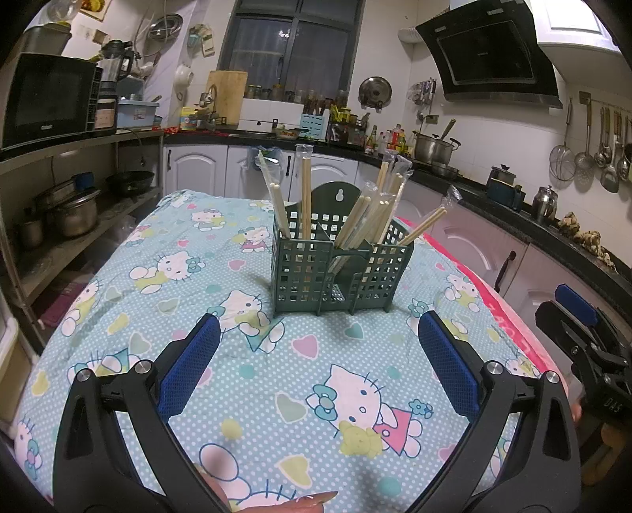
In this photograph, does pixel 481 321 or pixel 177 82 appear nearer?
pixel 481 321

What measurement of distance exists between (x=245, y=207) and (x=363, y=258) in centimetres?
45.2

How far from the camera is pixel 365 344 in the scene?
0.277 meters

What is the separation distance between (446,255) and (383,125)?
171.2 centimetres

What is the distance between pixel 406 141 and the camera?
5.818ft

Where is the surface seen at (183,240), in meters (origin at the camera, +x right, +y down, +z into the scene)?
(-0.260, -0.022, 0.427)

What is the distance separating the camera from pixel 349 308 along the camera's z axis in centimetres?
33.3

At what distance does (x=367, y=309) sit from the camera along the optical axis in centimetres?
34.5

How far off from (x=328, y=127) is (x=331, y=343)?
1.918 m

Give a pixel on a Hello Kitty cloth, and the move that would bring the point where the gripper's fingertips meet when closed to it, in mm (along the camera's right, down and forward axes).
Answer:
(221,308), offset (-120, 38, 159)

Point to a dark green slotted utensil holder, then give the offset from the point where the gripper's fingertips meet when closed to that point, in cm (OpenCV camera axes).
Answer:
(340, 272), offset (3.2, -0.8, 17.7)

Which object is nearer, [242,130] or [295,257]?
[295,257]

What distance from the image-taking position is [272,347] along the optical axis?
0.253m

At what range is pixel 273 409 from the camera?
0.184 metres

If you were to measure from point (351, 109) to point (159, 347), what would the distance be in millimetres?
2111

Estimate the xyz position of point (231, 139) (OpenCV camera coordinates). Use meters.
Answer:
(-0.497, -0.663, 1.268)

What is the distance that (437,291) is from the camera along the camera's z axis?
41.0 centimetres

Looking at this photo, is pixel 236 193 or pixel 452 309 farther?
pixel 236 193

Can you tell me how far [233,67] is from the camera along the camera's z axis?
1569 millimetres
